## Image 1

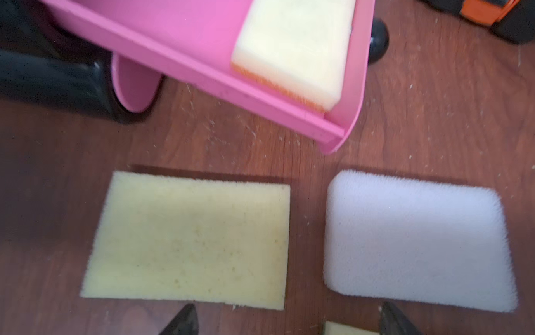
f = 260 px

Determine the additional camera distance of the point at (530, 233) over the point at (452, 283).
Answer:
36 mm
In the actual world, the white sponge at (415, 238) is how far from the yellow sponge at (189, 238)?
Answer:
145 mm
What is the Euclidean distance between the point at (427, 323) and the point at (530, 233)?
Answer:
115 mm
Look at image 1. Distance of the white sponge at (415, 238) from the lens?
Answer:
163 mm
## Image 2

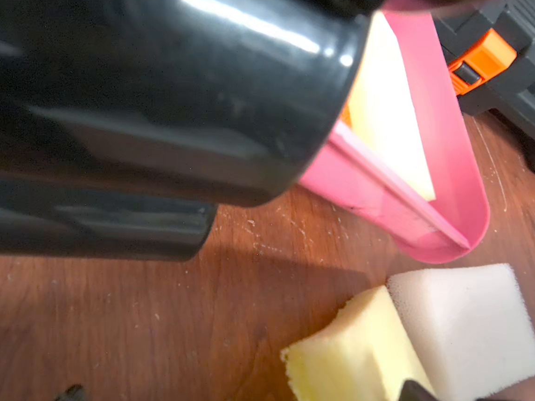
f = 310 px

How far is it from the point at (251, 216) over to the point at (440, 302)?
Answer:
123 mm
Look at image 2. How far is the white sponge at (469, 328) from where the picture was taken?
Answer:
195 mm
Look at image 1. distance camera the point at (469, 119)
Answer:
222 mm
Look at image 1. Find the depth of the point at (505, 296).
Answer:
151 mm
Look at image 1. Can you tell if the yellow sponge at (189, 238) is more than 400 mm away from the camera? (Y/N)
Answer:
N
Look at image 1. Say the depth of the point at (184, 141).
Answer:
211 mm
